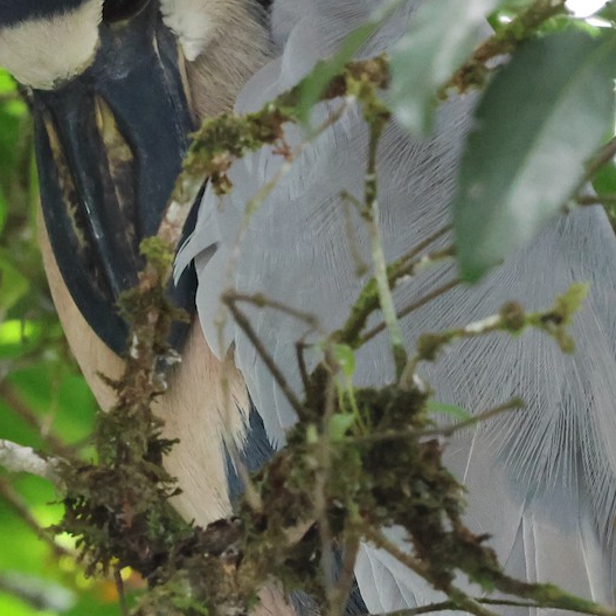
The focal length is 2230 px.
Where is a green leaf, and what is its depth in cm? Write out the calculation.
Position in the image: (532, 142)
Edge pixels: (464, 276), (590, 35)
Size in pixels = sqrt((590 - 464)^2 + (276 - 35)^2) = 272 px
Actual size ≈ 6.5 cm
Depth = focal length * actual size / size in pixels = 2230 * 6.5 / 272 = 53.3 cm
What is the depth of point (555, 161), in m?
0.529
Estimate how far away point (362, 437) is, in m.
0.594
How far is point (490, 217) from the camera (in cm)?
52.9
